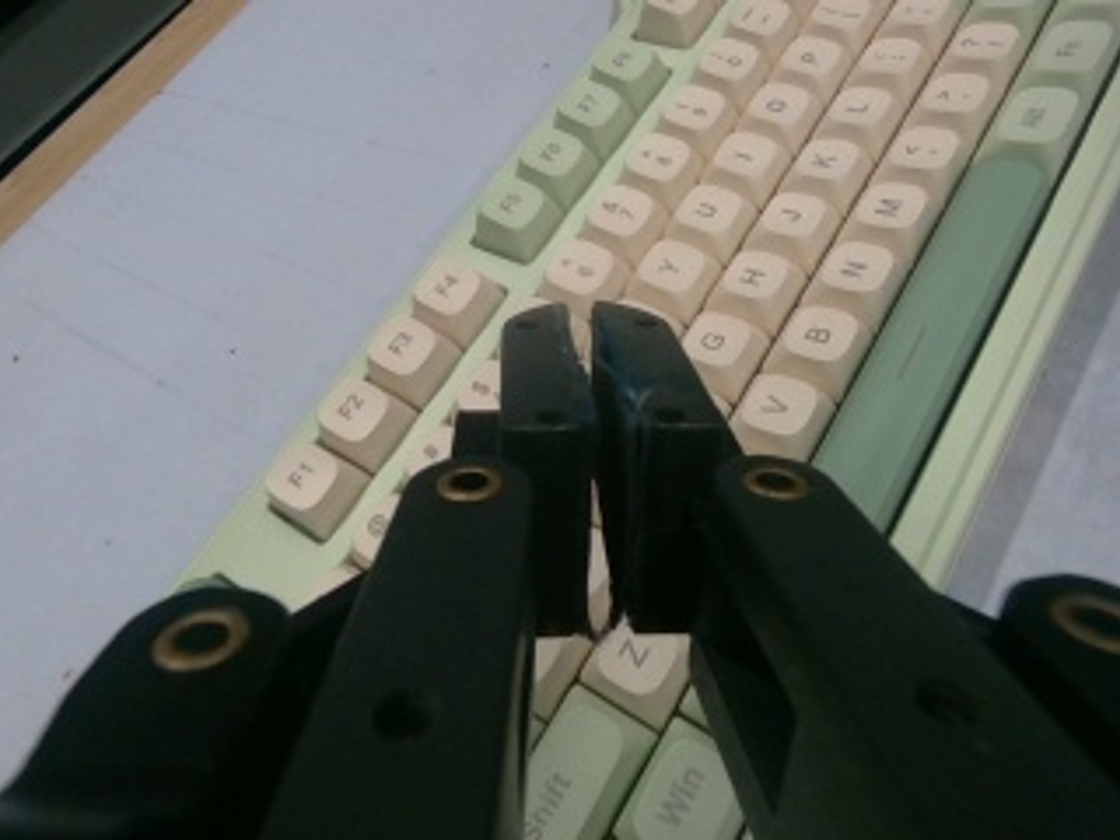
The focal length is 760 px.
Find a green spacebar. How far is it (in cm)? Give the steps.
Pixel: (911, 372)
Edges: (894, 314), (975, 354)
Span in the image = √((975 - 894)² + (354 - 314)²) = 90 px
Actual span ≈ 1.8 cm
Depth = focal length × actual span / span in the image = 760 × 1.8 / 90 = 15.2 cm
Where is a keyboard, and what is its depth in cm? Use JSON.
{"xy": [813, 173], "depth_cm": 18.0}
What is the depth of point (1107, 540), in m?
0.149
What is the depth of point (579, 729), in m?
0.133
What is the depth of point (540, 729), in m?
0.140
